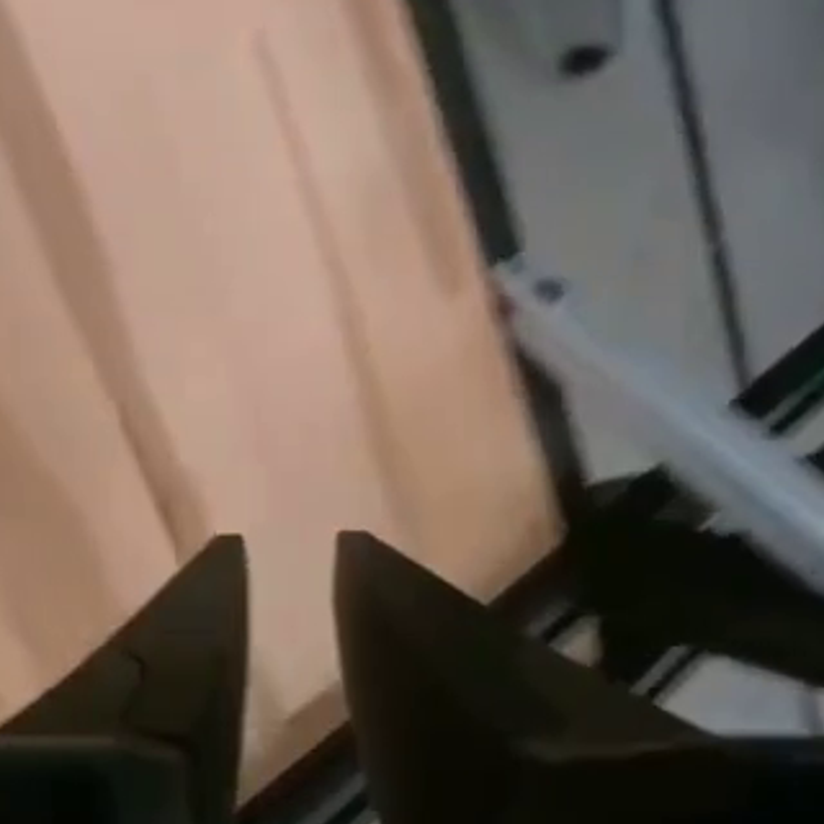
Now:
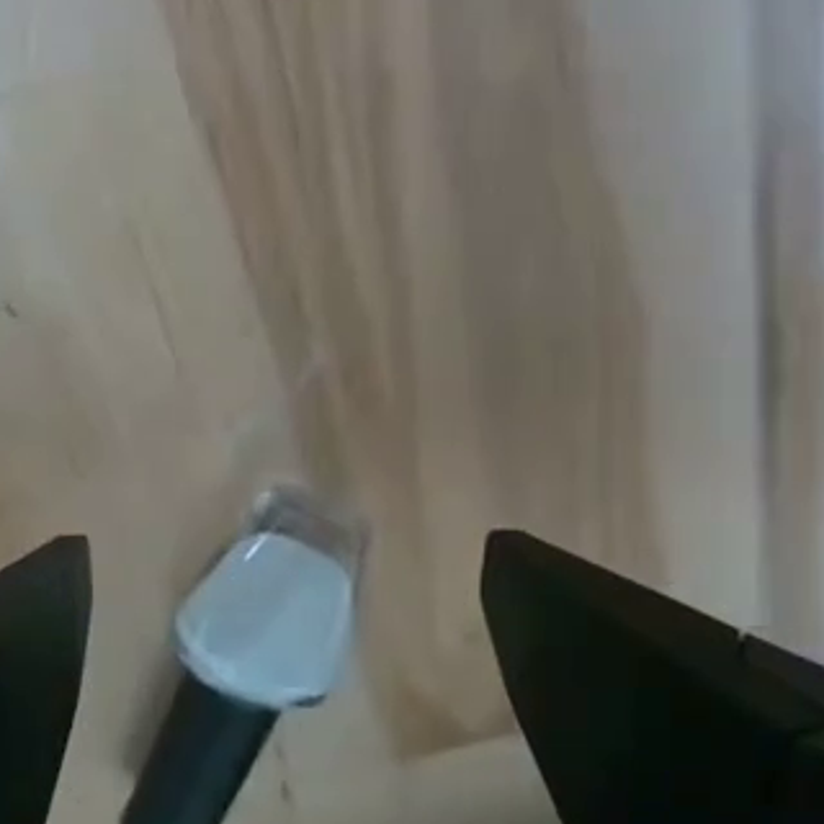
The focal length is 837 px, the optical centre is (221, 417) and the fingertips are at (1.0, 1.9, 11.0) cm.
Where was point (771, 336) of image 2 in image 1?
[174, 522]
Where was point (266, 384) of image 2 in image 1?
out of view
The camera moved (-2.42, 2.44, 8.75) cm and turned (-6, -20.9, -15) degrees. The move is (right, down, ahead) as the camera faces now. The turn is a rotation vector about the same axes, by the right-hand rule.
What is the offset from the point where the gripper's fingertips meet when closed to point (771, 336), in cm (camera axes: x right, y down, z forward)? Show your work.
In image 1: (174, 522)
Lens distortion: small
With the camera's turn undone = (174, 522) rotated by (6, 20.9, 15) degrees = (468, 461)
Disparity in x = 468 − 771 = -303 px
Pixels from centre = 468 − 221 = 247 px
Depth = (focal length × move right − pixels from centre × move ahead) ÷ disparity = (837 × (-2.42) − 247 × 8.75) ÷ (-303) = (-2025.54 − 2161.25) ÷ (-303) = -4186.79 ÷ (-303) = 13.8 cm
Right of the camera = (x − centre x) × depth ÷ focal length = (771 − 221) × 13.8 ÷ 837 = 9.1 cm
Down from the camera = (y − centre y) × depth ÷ focal length = (336 − 417) × 13.8 ÷ 837 = -1.3 cm
Offset = (right, down, depth) − fingertips = (9.1, -1.3, 13.8) − (1.0, 1.9, 11.0) = (8.1, -3.2, 2.8) cm
Would the fingertips close on that exact spot? no
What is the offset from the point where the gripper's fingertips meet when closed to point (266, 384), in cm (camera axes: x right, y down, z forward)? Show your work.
In image 1: out of view, so can't triangulate
Depth ≈ 12.8 cm
Right of the camera = (x − centre x) × depth ÷ focal length = (266 − 221) × 12.8 ÷ 837 = 0.7 cm
Down from the camera = (y − centre y) × depth ÷ focal length = (384 − 417) × 12.8 ÷ 837 = -0.5 cm
Offset = (right, down, depth) − fingertips = (0.7, -0.5, 12.8) − (1.0, 1.9, 11.0) = (-0.3, -2.4, 1.8) cm
Would the fingertips close on that exact spot? no
